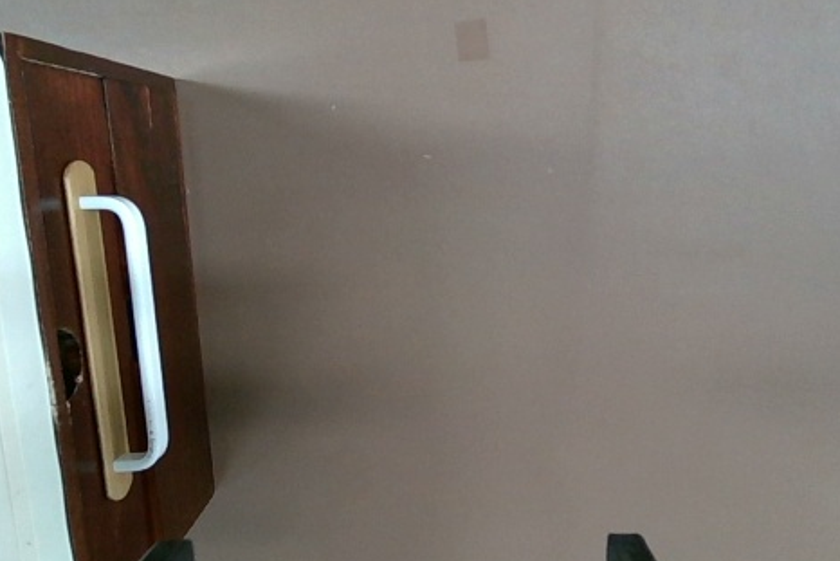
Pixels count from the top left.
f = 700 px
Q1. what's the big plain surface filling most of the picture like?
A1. it's a flat, dull greyish-brown surface with some soft shadows and a few small specks.

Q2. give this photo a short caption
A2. dark wood front with a white handle

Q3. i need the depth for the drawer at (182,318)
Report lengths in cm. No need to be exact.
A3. 54

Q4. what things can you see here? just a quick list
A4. wooden front, handle, gold-coloured backing strip, gripper tips

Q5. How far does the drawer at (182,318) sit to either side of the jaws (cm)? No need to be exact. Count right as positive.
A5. -19

